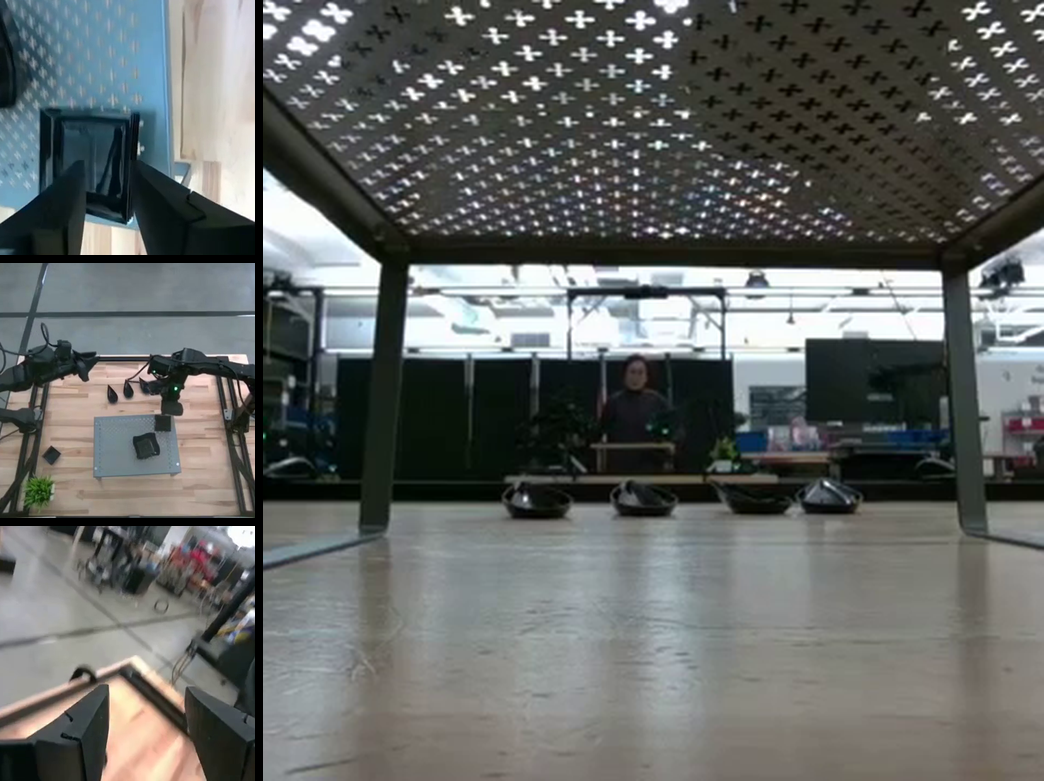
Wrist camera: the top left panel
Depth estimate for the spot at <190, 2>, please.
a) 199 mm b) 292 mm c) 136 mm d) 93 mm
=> b)
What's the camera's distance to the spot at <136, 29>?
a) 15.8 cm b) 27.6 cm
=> a)
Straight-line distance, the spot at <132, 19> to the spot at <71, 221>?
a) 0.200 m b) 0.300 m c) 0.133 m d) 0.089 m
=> c)
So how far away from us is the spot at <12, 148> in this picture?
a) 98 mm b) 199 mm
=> b)
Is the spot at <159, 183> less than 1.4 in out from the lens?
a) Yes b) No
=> b)
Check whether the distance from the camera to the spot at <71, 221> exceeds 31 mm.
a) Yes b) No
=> a)
